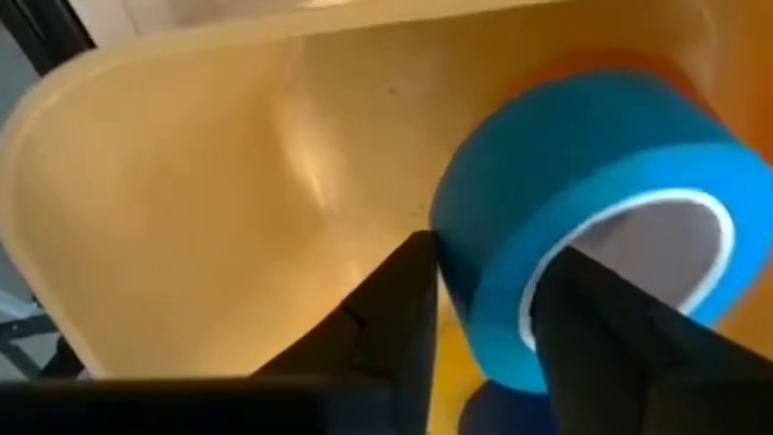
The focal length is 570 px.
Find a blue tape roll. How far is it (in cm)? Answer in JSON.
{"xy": [601, 145], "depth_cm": 8.3}
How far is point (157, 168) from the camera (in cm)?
10.9
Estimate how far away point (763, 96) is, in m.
0.13
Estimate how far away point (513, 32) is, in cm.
13.9
